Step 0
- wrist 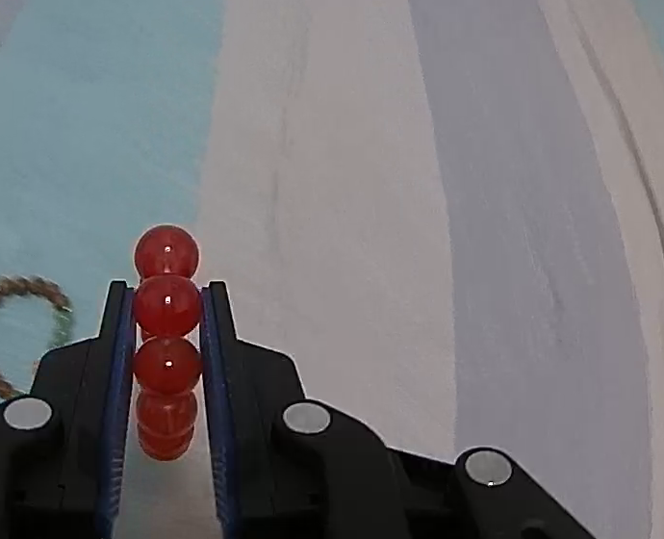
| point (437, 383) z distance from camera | 30.5cm. |
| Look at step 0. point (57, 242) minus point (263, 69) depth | -9.1cm. |
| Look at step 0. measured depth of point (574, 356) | 33.5cm. |
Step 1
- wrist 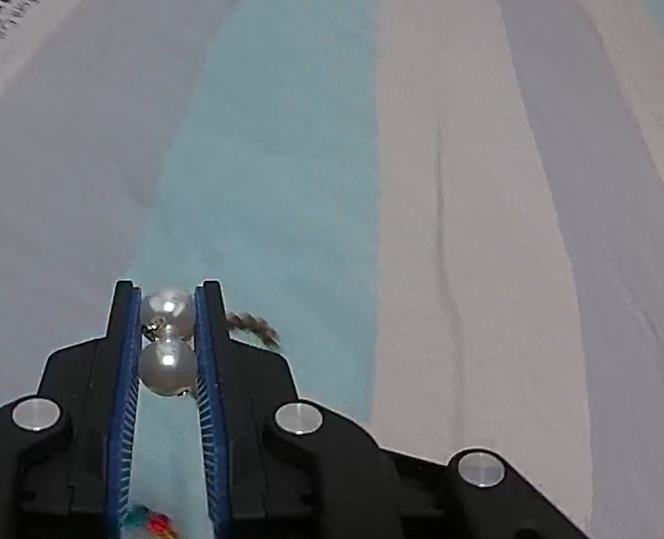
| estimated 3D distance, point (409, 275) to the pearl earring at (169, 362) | 26.9cm. |
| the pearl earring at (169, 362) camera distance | 11.8cm. |
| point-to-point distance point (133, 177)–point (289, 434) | 33.2cm. |
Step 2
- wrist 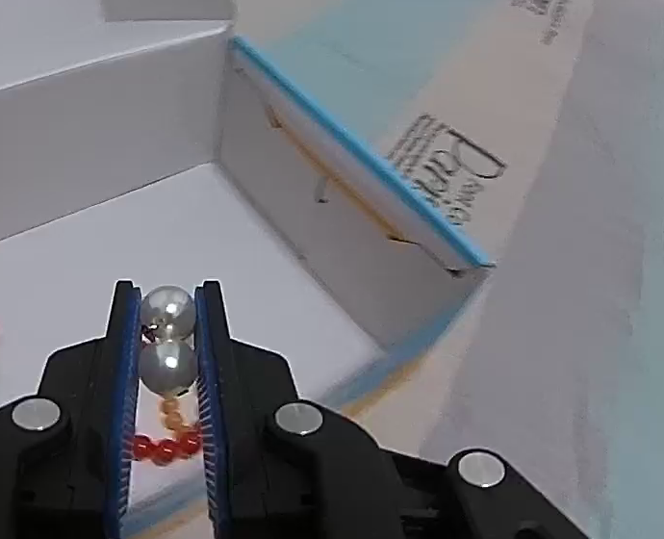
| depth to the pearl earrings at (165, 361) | 11.7cm. |
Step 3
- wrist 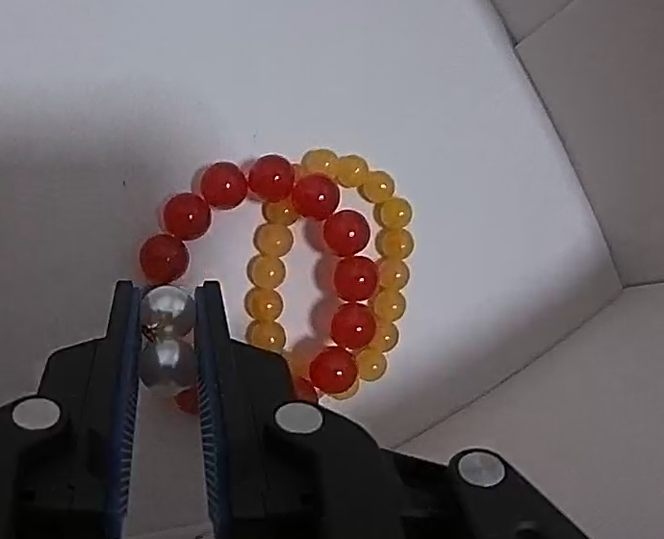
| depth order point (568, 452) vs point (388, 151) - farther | Point (388, 151). |
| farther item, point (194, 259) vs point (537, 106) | Point (537, 106). |
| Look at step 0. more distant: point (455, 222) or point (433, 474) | Point (455, 222). |
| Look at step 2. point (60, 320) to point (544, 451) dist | 33.7cm. |
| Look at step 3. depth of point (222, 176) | 16.6cm. |
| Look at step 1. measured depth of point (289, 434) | 7.8cm. |
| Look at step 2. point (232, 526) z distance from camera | 6.7cm. |
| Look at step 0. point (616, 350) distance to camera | 34.5cm. |
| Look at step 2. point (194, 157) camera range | 43.8cm. |
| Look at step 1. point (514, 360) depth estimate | 35.1cm. |
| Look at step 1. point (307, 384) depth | 31.6cm. |
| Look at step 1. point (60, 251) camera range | 32.6cm. |
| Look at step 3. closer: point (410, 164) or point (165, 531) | Point (165, 531). |
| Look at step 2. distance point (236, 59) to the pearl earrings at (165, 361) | 30.4cm. |
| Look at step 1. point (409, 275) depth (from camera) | 37.4cm. |
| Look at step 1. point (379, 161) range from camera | 43.4cm. |
